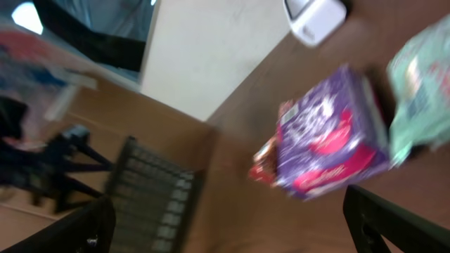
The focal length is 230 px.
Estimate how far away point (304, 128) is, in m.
0.27
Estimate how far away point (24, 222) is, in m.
0.81
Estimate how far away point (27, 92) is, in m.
0.91
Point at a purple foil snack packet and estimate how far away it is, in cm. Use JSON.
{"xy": [333, 147], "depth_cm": 21.8}
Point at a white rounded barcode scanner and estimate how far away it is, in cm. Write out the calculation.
Location: (316, 16)
Opposite edges: (290, 23), (342, 23)
Span in pixels = 342 − 290 = 52 px
Actual span ≈ 8.9 cm
Distance = focal length × actual span ÷ span in pixels = 230 × 8.9 ÷ 52 = 39.4 cm
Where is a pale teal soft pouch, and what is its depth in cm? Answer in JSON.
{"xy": [419, 65], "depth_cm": 19.3}
